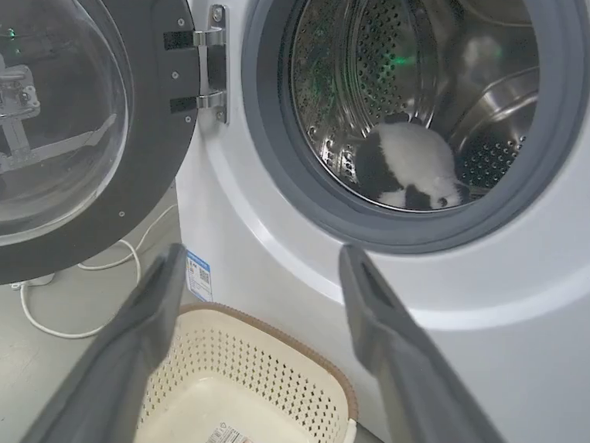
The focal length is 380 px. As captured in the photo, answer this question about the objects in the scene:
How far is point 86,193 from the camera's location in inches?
14.41

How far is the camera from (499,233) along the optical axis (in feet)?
1.159

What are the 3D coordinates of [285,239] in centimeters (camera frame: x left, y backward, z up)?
(1.4, -53.1, -2.5)

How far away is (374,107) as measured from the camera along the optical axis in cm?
77.6

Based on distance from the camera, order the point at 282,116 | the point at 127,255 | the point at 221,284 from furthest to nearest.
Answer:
the point at 127,255 > the point at 221,284 > the point at 282,116

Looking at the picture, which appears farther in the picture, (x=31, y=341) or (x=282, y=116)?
(x=31, y=341)

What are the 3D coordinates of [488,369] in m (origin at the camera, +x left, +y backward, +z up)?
(-0.189, -0.387, -0.146)

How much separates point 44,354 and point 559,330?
2.493 feet

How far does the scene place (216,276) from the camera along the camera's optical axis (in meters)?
0.658

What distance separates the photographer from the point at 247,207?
1.800ft

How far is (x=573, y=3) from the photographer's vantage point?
262mm

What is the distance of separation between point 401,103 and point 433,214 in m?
0.380

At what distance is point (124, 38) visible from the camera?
38.2 cm

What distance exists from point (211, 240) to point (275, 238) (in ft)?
0.450

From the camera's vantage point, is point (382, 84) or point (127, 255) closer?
point (382, 84)

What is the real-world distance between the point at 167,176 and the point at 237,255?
169mm

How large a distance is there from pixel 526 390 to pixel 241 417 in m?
0.392

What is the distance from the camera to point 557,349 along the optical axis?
1.109 ft

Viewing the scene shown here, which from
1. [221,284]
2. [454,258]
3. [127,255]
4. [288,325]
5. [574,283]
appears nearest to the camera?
[574,283]

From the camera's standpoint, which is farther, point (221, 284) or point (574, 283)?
point (221, 284)

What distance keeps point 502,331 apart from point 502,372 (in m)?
0.047

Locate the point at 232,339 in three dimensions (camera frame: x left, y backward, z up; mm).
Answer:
(99, -583, -186)

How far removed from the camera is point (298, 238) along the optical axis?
20.26 inches
